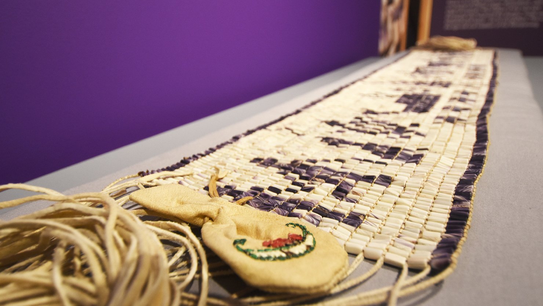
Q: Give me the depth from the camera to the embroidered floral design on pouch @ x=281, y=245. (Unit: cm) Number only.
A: 14.6
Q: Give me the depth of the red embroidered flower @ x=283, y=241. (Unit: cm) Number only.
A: 14.9
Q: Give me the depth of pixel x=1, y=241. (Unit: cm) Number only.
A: 14.4
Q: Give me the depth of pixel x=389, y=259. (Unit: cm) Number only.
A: 14.9
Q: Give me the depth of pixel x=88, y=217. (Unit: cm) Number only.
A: 13.8
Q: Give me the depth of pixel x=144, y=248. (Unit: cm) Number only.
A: 12.2
